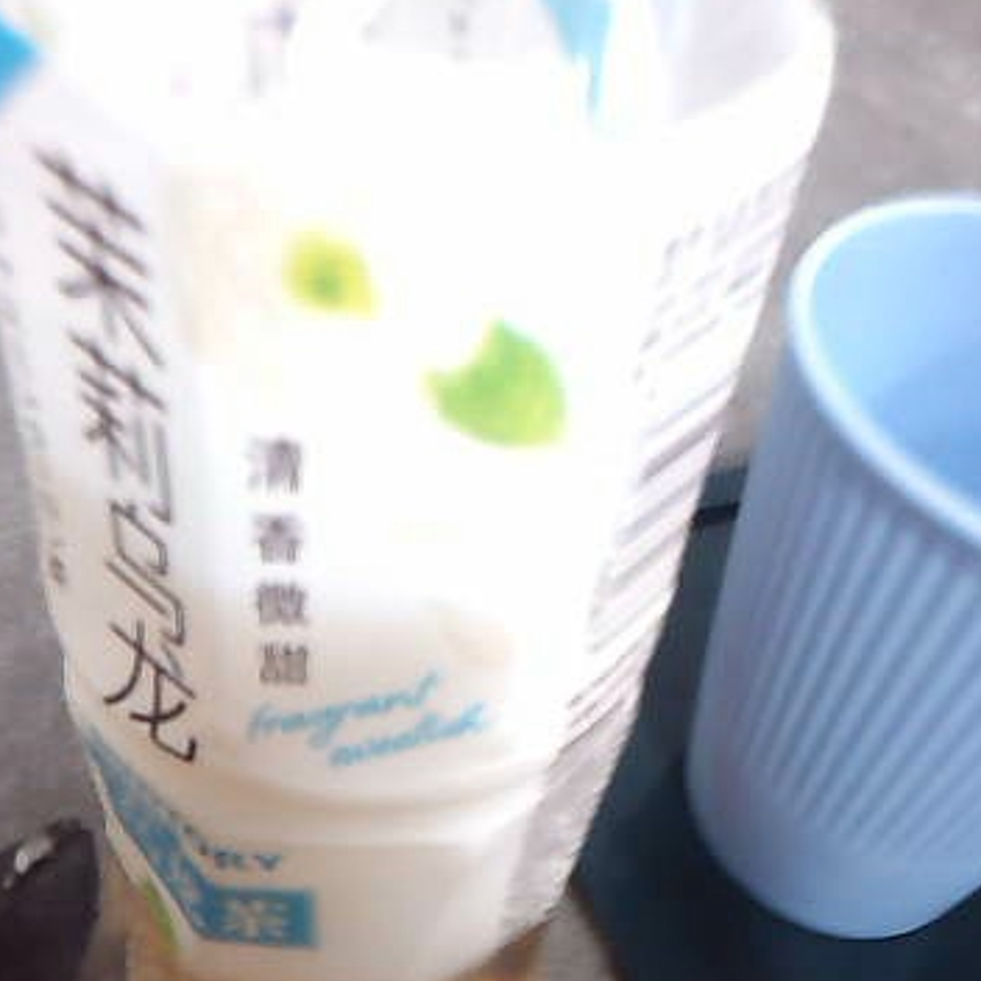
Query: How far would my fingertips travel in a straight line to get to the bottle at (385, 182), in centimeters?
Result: 7.2 cm away.
